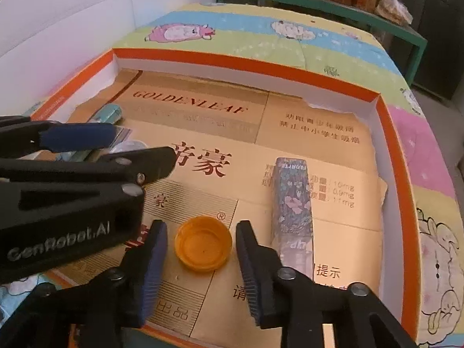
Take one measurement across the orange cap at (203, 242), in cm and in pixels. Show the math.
Actual size ≈ 3.1 cm
Edges: (203, 215), (203, 272)
Apparent size = 272 - 215 = 57 px
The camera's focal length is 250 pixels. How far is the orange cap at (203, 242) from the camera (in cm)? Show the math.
Depth = focal length * actual size / apparent size = 250 * 3.1 / 57 = 13.6 cm
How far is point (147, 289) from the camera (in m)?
0.073
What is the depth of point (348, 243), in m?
0.127
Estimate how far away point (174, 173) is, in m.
0.166
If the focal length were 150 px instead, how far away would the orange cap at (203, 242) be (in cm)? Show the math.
Depth = focal length * actual size / apparent size = 150 * 3.1 / 57 = 8.2 cm
